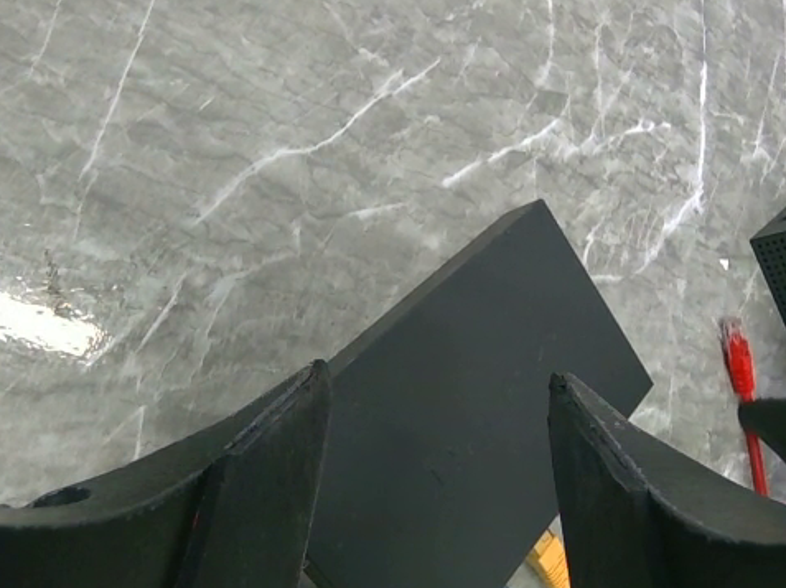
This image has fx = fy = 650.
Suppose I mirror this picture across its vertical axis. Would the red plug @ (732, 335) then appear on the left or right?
left

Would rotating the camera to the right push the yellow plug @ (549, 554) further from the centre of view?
no

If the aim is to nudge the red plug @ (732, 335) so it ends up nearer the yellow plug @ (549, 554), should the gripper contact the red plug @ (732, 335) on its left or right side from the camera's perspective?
right

